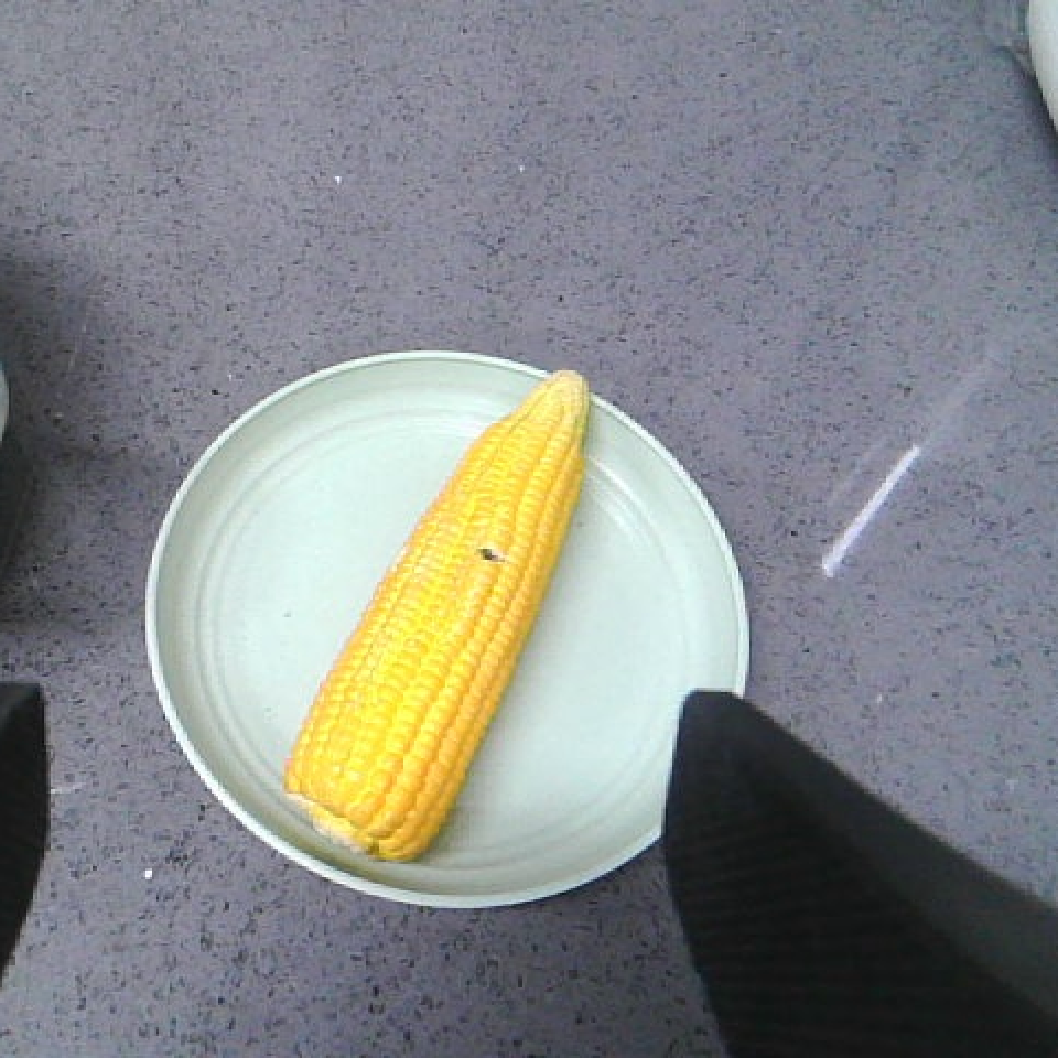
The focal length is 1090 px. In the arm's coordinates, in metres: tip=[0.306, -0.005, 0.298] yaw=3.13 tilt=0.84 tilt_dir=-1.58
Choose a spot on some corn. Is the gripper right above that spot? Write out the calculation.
Corn: pixel (408, 695)
Spot straight below the gripper: (352, 955)
Gap right in the picture: about 0.015 m
Gap up in the picture: about 0.065 m
Picture right, in the arm's axes = (cos(yaw), sin(yaw)) = (cos(3.13), sin(3.13)) = (-1.000, 0.012)
Picture up, in the arm's axes = (-sin(yaw), cos(yaw)) = (-0.012, -1.000)
Move = gap right * picture right + gap up * picture up = 0.015 * (-1.000, 0.012) + 0.065 * (-0.012, -1.000) = (-0.016, -0.065) m
Target = tip + move = (0.306, -0.005) + (-0.016, -0.065) = (0.290, -0.070) m
Distance to move = sqrt((-0.016)^2 + (-0.065)^2) = 0.067 m
Lined up (within 0.02 m)? 0.067 >= 0.02, so no
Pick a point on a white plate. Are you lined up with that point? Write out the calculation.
White plate: pixel (296, 508)
Spot straight below the gripper: (352, 955)
Gap right in the picture: about -0.022 m
Gap up in the picture: about 0.147 m
Picture right, in the arm's axes = (cos(yaw), sin(yaw)) = (cos(3.13), sin(3.13)) = (-1.000, 0.012)
Picture up, in the arm's axes = (-sin(yaw), cos(yaw)) = (-0.012, -1.000)
Move = gap right * picture right + gap up * picture up = -0.022 * (-1.000, 0.012) + 0.147 * (-0.012, -1.000) = (0.020, -0.147) m
Target = tip + move = (0.306, -0.005) + (0.020, -0.147) = (0.326, -0.152) m
Distance to move = sqrt(0.020^2 + (-0.147)^2) = 0.148 m
Lined up (within 0.02 m)? 0.148 >= 0.02, so no
